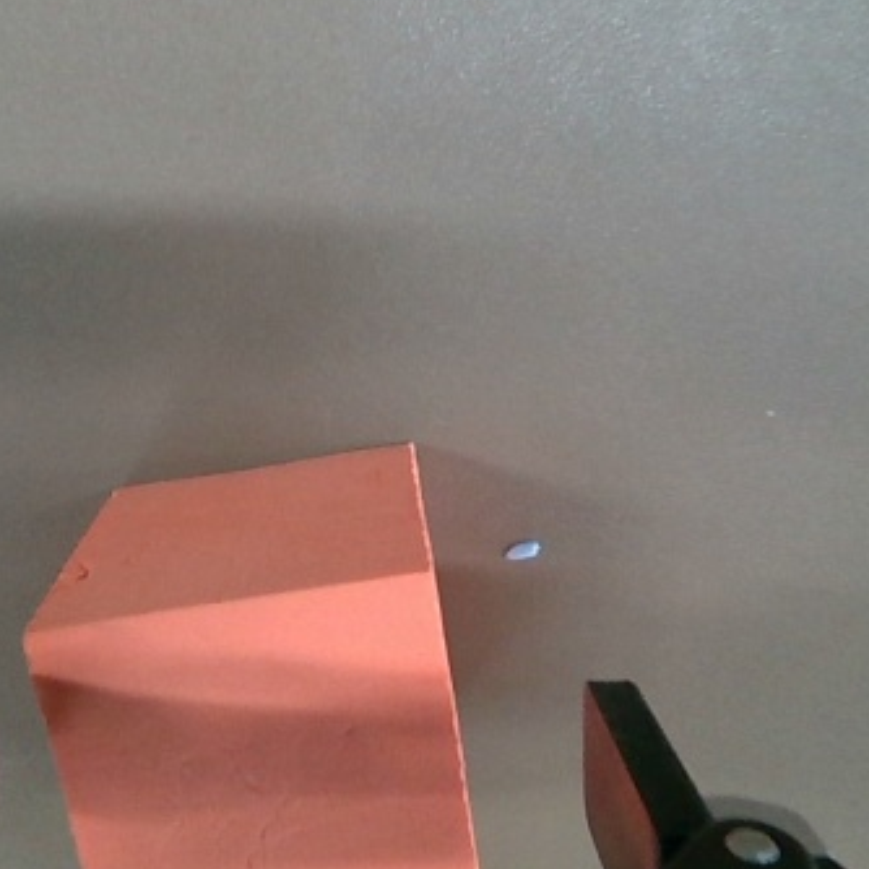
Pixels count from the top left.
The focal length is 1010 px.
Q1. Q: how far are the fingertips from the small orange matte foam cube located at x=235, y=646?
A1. 2.4 centimetres away.

